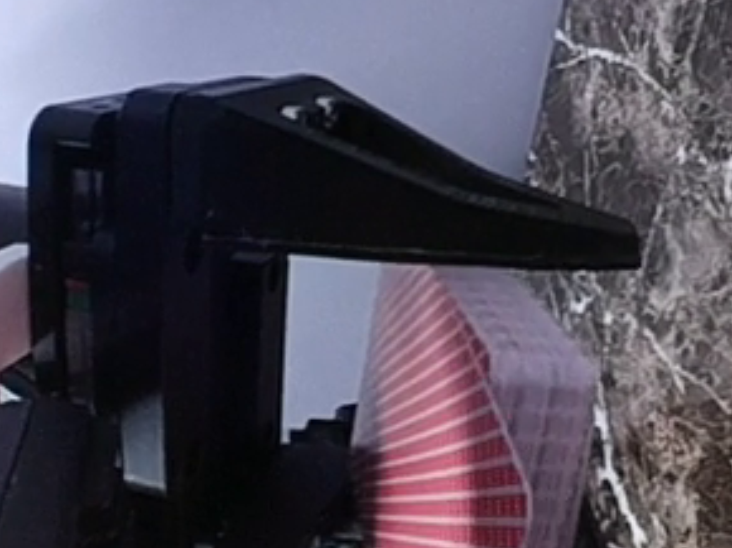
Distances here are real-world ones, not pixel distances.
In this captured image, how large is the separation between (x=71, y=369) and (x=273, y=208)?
46 millimetres

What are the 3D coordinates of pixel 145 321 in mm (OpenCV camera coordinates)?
(-36, 8, 138)

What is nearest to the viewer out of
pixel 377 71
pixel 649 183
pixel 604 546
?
pixel 649 183

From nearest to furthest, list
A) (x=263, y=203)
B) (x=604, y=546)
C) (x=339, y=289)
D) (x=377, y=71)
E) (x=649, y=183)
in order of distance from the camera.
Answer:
(x=263, y=203) → (x=649, y=183) → (x=604, y=546) → (x=377, y=71) → (x=339, y=289)

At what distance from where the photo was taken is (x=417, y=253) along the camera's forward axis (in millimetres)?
135

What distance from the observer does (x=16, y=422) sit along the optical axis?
0.335 feet

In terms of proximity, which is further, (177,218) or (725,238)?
(725,238)

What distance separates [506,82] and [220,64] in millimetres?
194

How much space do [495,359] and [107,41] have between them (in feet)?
1.641

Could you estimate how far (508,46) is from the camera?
0.565m

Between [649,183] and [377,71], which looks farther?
[377,71]

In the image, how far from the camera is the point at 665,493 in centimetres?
36.6

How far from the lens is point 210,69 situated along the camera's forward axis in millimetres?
553

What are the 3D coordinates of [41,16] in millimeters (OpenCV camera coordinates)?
(-216, -164, 524)

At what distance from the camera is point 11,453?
0.095 meters

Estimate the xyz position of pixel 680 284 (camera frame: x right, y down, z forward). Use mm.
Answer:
(137, 6, 362)

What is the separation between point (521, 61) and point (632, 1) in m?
0.161

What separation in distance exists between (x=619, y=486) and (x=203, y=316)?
318 millimetres

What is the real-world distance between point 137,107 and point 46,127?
0.018m

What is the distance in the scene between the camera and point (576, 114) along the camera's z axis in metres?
0.488

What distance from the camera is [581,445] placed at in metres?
0.102

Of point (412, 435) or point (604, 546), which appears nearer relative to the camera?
point (412, 435)

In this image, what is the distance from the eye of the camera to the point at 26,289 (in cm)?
14.2
